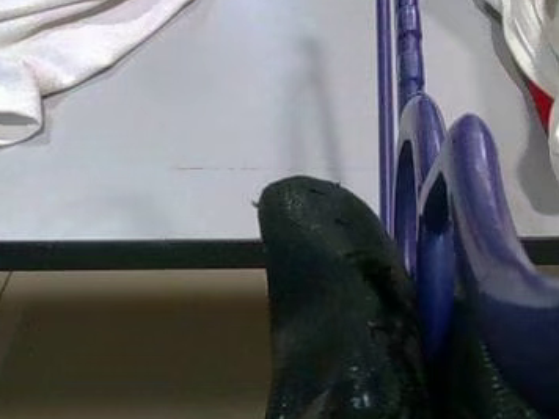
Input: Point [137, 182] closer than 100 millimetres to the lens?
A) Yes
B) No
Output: B
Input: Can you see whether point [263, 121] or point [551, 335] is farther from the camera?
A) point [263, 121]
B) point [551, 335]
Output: A
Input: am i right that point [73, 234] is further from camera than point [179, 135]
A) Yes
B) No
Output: B
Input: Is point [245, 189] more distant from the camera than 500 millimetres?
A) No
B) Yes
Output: A
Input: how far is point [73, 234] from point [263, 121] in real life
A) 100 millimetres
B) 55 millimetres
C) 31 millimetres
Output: A
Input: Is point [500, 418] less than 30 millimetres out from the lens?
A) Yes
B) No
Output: B
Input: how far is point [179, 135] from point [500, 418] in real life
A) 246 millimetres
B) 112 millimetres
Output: A
